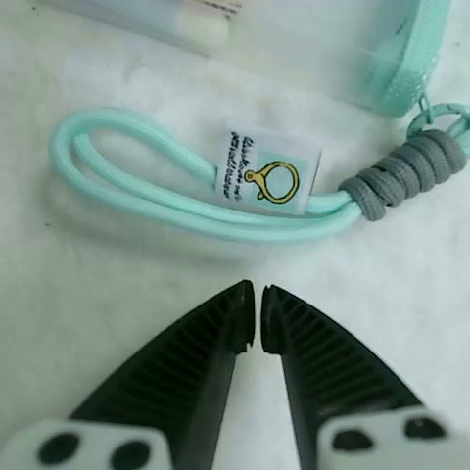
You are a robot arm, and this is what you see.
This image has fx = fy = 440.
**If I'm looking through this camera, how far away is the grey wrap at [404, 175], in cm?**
14.2 cm

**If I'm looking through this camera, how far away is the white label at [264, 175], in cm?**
14.4 cm

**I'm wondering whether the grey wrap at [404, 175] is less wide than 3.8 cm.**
yep

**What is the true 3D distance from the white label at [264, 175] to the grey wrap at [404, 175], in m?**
0.045 m

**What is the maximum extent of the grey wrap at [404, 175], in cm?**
3.6 cm

